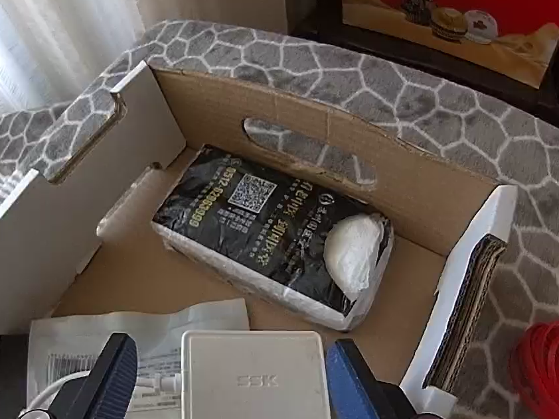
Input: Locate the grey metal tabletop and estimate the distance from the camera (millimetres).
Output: Not in the image.
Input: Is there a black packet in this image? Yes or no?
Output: Yes.
